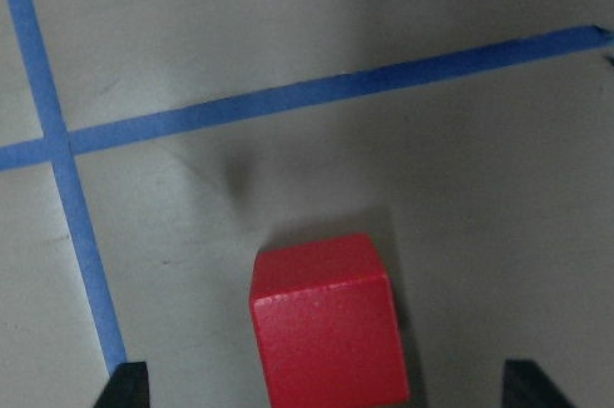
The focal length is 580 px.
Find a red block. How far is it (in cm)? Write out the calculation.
Location: (322, 299)
Endpoints: (257, 340), (395, 315)
Size in the image = sqrt((395 - 257)^2 + (340 - 315)^2) = 140 px
Physical size ≈ 4.8 cm
Depth = focal length * physical size / size in the image = 580 * 4.8 / 140 = 19.9 cm
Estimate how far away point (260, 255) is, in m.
0.241
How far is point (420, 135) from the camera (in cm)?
23.4
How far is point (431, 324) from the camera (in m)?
0.248
